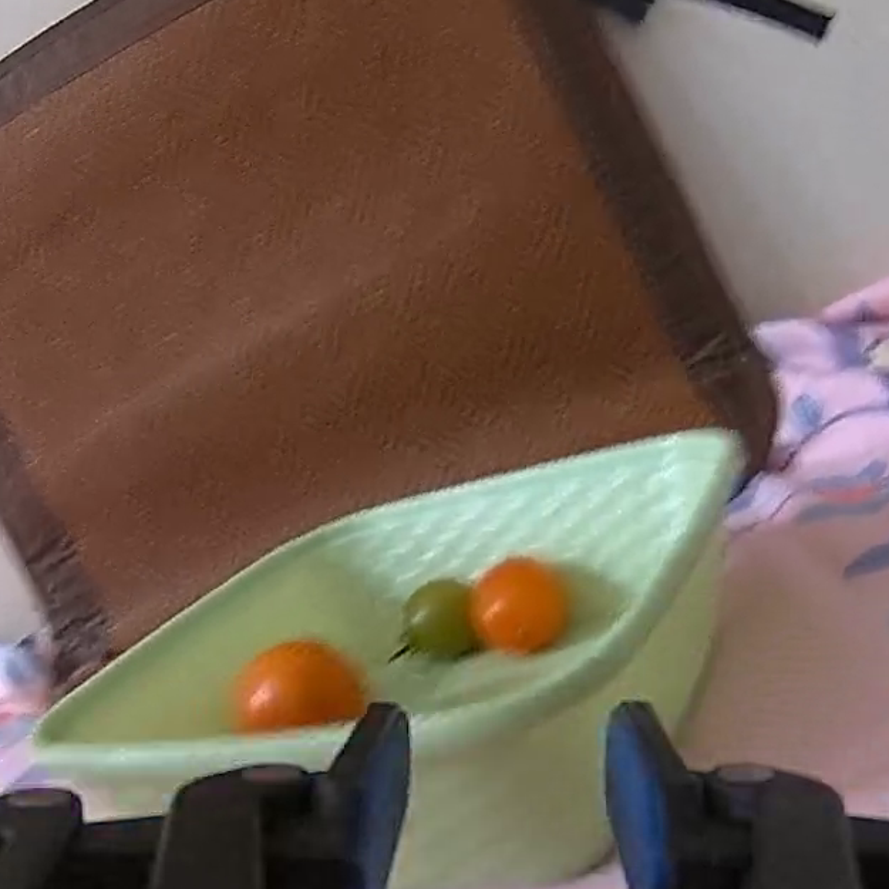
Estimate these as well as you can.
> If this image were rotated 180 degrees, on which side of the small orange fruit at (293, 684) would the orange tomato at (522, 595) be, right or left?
left
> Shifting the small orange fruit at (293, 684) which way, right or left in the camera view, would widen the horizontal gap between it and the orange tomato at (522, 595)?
left
